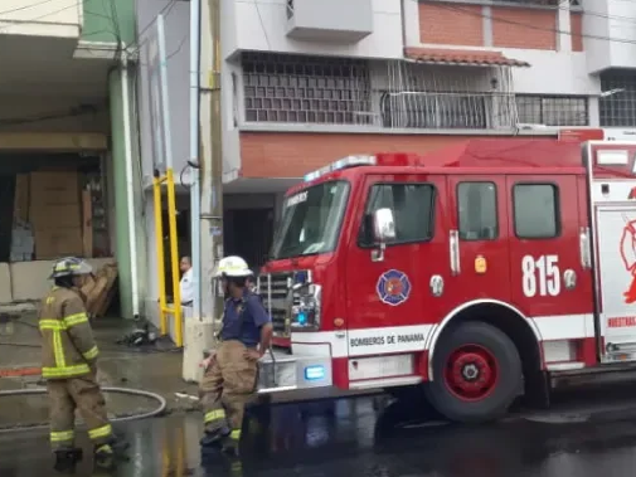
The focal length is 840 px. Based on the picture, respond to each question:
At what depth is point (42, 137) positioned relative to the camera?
17413 mm

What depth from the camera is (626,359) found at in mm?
8124

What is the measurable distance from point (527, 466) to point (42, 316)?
156 inches

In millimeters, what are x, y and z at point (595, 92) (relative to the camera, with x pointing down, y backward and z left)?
(-2938, -16674, -5571)

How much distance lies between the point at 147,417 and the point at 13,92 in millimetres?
10474

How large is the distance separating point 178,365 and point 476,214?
5.11 m

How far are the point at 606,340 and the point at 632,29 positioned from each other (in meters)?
10.5

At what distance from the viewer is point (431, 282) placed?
755cm

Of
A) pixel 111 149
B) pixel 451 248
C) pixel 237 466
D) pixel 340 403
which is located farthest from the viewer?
pixel 111 149

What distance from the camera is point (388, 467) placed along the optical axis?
6.32 meters

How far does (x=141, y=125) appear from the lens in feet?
49.5

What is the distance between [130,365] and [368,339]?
4.90 metres

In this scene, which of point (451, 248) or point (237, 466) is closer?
point (237, 466)

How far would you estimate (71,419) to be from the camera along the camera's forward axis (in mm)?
6738

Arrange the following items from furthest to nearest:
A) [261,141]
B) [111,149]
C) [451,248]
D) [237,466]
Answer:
[111,149] → [261,141] → [451,248] → [237,466]

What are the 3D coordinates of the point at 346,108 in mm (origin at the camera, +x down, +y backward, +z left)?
(-2307, -14891, -517)

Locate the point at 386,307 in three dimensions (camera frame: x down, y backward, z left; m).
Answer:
(0.61, -7.39, -0.60)

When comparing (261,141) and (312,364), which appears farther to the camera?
(261,141)

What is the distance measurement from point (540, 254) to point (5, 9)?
9383 millimetres

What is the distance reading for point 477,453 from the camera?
666 cm

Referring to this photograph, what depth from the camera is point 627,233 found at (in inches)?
323

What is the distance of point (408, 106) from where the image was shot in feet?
50.1

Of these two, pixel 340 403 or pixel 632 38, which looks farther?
pixel 632 38
